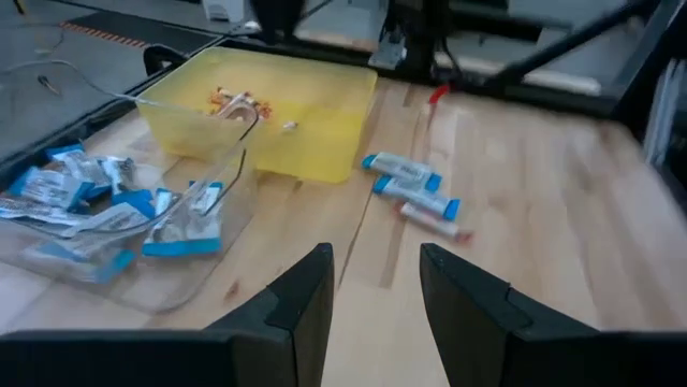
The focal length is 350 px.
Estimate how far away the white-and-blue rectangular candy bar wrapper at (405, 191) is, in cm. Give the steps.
Real size ≈ 9.6 cm
Edges: (376, 181), (457, 211)
Size in the image = √((457 - 376)² + (211 - 181)²) = 86 px
Depth = focal length · real size / size in the image = 350 · 9.6 / 86 = 39.1 cm
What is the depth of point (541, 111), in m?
0.581
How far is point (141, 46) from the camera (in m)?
2.759
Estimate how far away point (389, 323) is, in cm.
28.1
